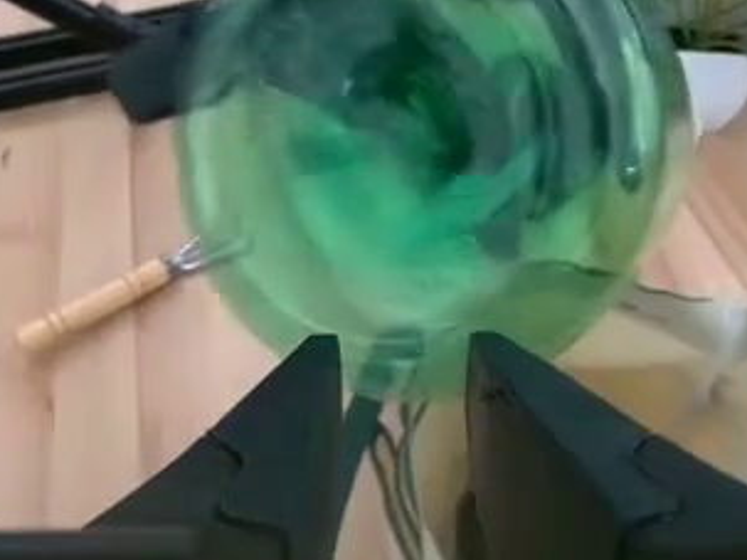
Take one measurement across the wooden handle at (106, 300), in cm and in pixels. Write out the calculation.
True size ≈ 9.1 cm
Edges: (20, 344), (166, 271)
Apparent size = √((166 − 20)² + (344 − 271)²) = 163 px
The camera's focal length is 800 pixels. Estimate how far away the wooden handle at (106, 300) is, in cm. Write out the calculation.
Distance from the camera = focal length × true size ÷ apparent size = 800 × 9.1 ÷ 163 = 44.7 cm
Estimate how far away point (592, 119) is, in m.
0.131
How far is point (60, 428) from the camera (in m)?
0.428
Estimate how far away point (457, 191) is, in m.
0.138
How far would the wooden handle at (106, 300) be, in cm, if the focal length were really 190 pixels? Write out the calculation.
Distance from the camera = focal length × true size ÷ apparent size = 190 × 9.1 ÷ 163 = 10.6 cm
